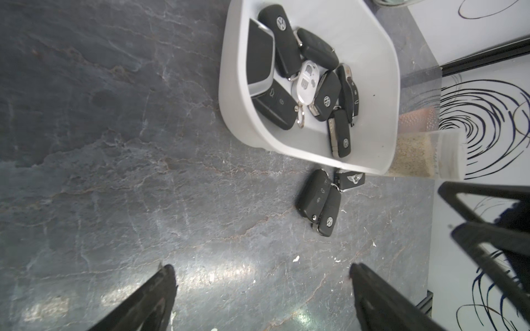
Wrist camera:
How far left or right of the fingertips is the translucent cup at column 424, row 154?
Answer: 21.8 cm to the right.
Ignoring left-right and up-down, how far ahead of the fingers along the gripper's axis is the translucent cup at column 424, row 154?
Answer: Approx. 16.6 cm.
